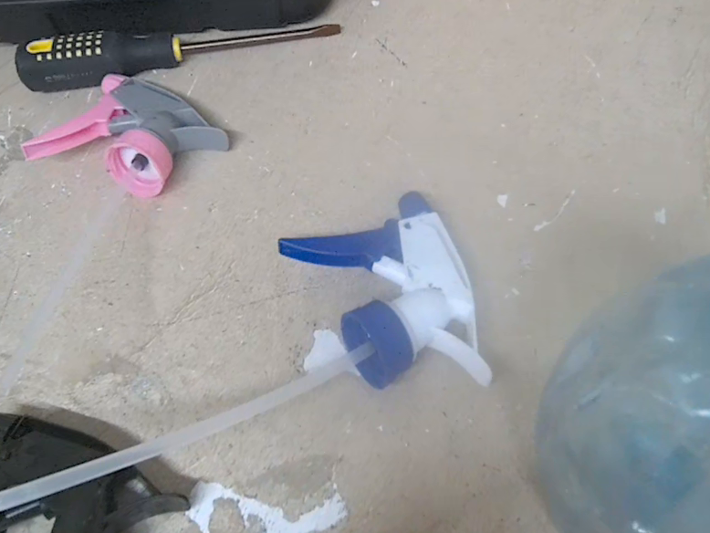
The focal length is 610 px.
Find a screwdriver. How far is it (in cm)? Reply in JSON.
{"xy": [68, 59], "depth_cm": 35.6}
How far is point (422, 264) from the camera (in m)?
0.27
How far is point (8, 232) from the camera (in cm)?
32.1
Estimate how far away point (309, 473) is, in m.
0.24
